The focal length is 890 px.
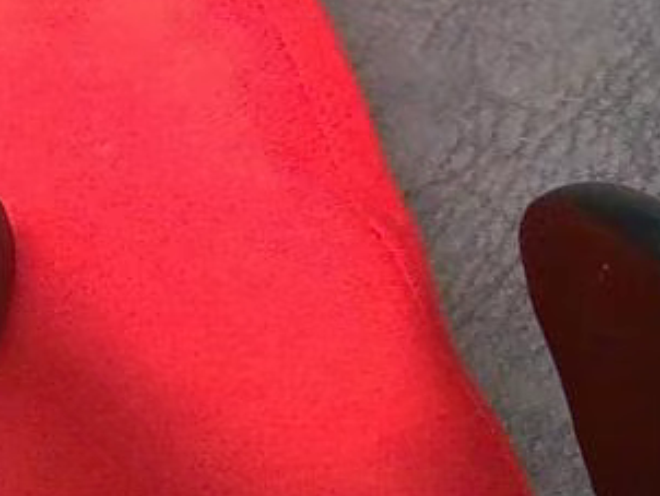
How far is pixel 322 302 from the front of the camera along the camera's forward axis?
11.0 centimetres

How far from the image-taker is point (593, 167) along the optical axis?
0.495ft

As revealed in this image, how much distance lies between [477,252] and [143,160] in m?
0.057

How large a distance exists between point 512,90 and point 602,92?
1.4 cm

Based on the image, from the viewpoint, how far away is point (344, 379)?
0.351 ft

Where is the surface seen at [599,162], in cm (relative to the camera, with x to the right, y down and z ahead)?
(4.3, -1.4, 15.1)

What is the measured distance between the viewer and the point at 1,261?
3.83 inches

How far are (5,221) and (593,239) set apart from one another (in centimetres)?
6.5

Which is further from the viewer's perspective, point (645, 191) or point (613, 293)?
point (645, 191)

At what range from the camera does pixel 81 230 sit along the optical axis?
0.363 ft

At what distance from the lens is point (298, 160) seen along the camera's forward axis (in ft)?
0.388

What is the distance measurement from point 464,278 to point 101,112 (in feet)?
0.200

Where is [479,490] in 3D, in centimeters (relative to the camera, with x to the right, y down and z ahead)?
(1.6, 2.7, 10.8)

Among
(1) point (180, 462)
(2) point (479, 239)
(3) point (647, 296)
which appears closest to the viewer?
(3) point (647, 296)

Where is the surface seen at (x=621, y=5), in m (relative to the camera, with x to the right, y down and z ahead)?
(0.051, -0.043, 0.162)

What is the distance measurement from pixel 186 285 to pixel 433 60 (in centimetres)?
7.5

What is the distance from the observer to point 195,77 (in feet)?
0.395

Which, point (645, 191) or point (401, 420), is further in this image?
point (645, 191)

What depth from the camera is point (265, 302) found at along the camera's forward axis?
0.109 meters

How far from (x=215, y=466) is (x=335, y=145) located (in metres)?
0.046

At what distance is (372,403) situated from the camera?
0.350ft

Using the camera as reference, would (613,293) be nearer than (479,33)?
Yes

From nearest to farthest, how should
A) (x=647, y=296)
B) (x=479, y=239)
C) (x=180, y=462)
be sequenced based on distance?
(x=647, y=296)
(x=180, y=462)
(x=479, y=239)
